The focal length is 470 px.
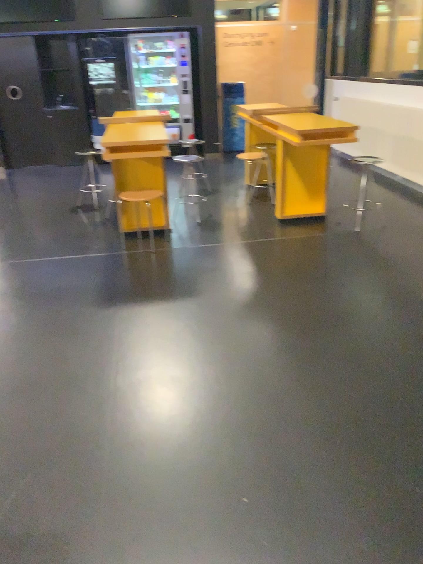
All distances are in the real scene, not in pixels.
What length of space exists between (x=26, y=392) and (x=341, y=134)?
2938 millimetres

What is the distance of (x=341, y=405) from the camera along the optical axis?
6.81ft

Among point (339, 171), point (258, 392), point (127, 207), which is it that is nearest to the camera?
point (258, 392)

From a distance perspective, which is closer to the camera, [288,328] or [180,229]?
[288,328]

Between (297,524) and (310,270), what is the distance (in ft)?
6.80

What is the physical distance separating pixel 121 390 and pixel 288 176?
2.77m

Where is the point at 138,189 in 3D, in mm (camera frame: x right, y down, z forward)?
(-637, -767, 4160)

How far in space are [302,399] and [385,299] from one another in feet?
3.76

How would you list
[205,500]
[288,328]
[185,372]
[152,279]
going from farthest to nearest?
[152,279] > [288,328] > [185,372] > [205,500]

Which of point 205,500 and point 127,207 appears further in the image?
point 127,207

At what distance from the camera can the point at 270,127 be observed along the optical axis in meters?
4.14

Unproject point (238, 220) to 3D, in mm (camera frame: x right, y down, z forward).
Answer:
(267, -541, 4562)

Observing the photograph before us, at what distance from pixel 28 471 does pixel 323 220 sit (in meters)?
3.40

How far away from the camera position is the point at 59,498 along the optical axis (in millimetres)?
1693

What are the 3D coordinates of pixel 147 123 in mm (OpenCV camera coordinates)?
(-553, -1339, 4117)

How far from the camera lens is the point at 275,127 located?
13.4 ft

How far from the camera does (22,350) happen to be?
8.52 ft

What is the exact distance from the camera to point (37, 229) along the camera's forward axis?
4.59 meters

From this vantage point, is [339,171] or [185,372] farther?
[339,171]

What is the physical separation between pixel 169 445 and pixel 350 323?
1321 mm

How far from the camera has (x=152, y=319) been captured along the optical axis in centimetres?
287

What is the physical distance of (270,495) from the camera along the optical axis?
1.67 metres

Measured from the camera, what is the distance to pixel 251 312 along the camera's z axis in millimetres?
2873
